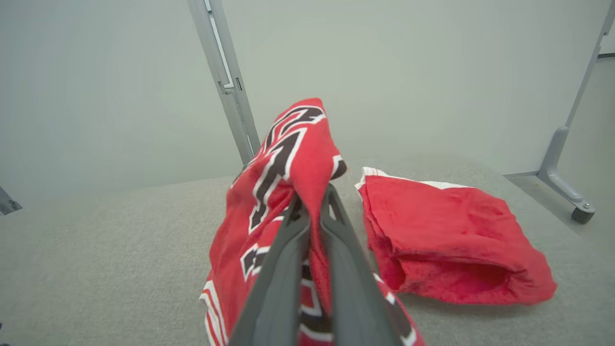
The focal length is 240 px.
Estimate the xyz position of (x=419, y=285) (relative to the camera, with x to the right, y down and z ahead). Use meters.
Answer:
(0.093, 0.094, 0.194)

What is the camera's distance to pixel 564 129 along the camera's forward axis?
0.65 metres

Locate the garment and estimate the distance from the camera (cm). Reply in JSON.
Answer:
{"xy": [447, 236], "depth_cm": 20.1}

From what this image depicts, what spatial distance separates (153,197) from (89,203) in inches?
5.39

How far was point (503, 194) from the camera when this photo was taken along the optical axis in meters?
0.33

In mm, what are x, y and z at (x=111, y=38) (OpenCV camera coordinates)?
(-469, -322, 544)

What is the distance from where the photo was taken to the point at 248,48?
56.7cm

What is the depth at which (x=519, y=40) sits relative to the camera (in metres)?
0.54

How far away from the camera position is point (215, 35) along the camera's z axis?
55.3 centimetres

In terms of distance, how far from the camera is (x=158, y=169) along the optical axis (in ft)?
2.47

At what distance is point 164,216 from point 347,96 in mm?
501

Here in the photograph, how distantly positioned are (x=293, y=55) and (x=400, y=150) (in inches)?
15.91

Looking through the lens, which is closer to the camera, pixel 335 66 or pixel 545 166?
pixel 335 66

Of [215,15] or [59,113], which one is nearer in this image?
[215,15]

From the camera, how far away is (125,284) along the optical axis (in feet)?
0.88

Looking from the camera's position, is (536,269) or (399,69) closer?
(536,269)

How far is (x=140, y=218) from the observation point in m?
0.37

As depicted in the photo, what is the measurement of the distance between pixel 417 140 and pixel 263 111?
450mm
